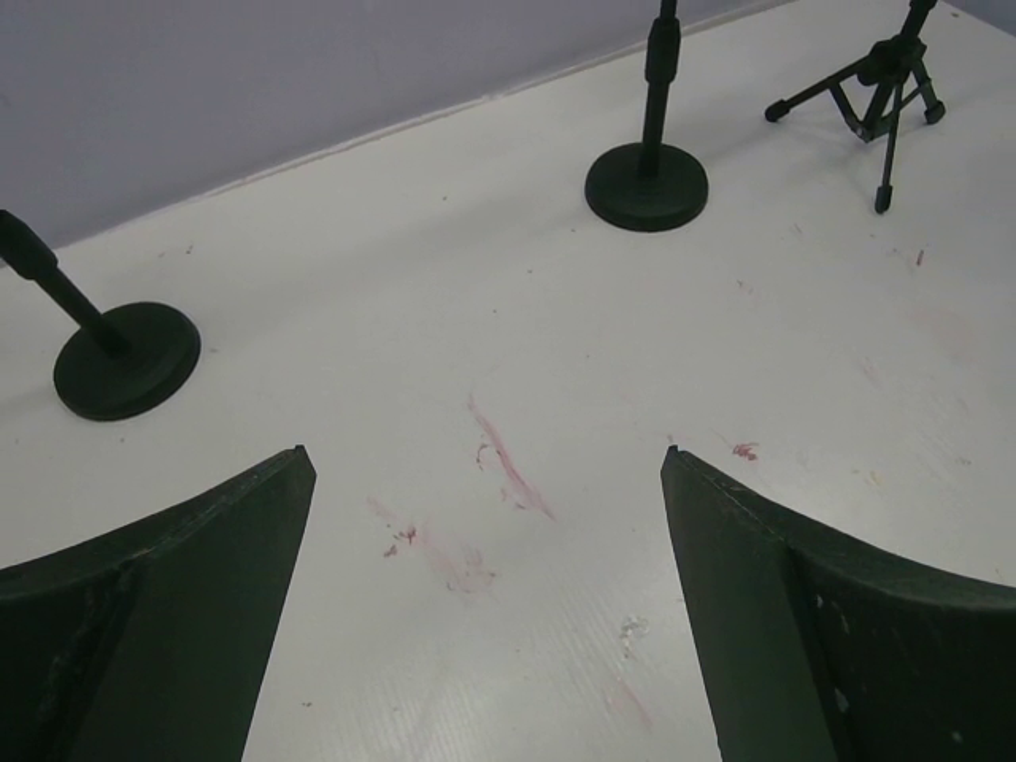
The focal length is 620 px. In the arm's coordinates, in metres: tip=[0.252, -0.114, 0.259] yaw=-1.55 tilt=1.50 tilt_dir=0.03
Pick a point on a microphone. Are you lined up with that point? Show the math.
Microphone: pixel (129, 357)
Going straight down, the gripper lands at: (531, 677)
Error right in the image ≈ -0.308 m
Error up in the image ≈ 0.226 m
Image right, in the arm's axes = (cos(yaw), sin(yaw)) = (cos(-1.55), sin(-1.55)) = (0.021, -1.000)
Image up, in the arm's axes = (-sin(yaw), cos(yaw)) = (1.000, 0.021)
Move = error right · image right + error up · image up = -0.308 · (0.021, -1.000) + 0.226 · (1.000, 0.021) = (0.220, 0.313) m
New position = tip + move = (0.252, -0.114) + (0.220, 0.313) = (0.472, 0.199) m
Length of the move = √(0.220² + 0.313²) = 0.383 m
Lined up (within 0.02 m)? 0.383 ≥ 0.02, so no
